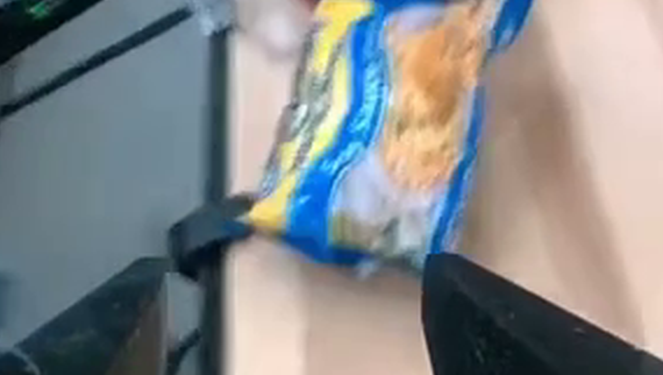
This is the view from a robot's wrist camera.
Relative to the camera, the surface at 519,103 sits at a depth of 0.351 m.
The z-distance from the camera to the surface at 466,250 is 0.333 m.
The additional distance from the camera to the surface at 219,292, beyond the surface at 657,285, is 0.110 m.
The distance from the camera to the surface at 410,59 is 0.330 m.
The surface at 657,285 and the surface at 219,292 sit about 0.207 m from each other.
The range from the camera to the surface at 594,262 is 0.302 m.
